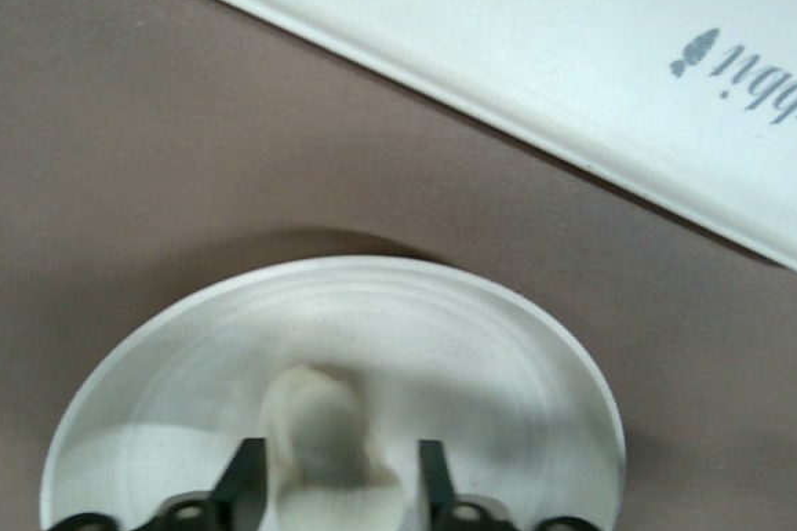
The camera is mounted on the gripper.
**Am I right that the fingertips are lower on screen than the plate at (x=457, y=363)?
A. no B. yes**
B

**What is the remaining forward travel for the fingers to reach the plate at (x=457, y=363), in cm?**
2.1 cm.

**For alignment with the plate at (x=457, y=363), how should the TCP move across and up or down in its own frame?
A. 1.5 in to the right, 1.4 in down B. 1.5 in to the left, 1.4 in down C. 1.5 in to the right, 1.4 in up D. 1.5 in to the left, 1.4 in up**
C

